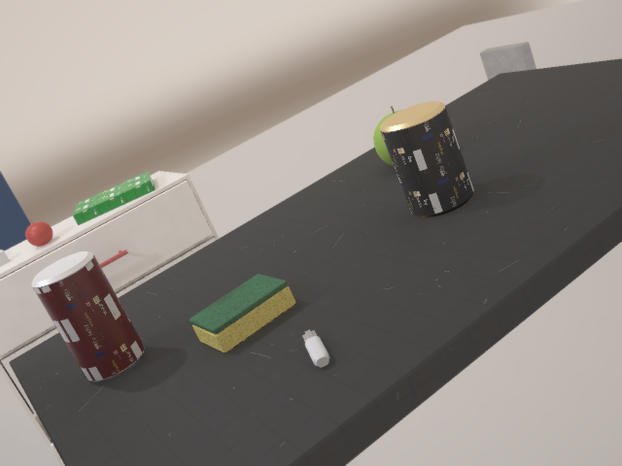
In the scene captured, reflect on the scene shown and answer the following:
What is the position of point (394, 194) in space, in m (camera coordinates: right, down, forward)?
(0.105, -0.048, 0.895)

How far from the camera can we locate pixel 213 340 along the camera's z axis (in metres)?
0.679

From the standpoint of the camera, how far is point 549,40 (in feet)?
15.534

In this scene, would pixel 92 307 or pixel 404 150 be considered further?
pixel 404 150

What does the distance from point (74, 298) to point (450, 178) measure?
1.322ft

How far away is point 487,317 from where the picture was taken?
0.560 meters

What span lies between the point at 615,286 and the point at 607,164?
1.240 m

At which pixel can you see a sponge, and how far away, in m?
(242, 312), 0.678 m

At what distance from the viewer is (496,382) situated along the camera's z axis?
1683 mm

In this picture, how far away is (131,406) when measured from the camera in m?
0.651

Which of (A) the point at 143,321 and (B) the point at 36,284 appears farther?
(A) the point at 143,321

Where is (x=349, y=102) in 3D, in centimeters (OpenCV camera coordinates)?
(29.6, -100.7, 548.6)

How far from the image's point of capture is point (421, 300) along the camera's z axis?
2.031 ft

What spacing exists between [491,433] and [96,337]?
3.519 feet

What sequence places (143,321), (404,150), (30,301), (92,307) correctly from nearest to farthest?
1. (92,307)
2. (404,150)
3. (143,321)
4. (30,301)

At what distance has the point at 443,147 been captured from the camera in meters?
0.749

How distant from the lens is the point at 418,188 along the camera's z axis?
0.767 metres

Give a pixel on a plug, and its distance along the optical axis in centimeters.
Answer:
[316,349], 58.9 centimeters

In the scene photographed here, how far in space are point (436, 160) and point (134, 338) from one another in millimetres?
365
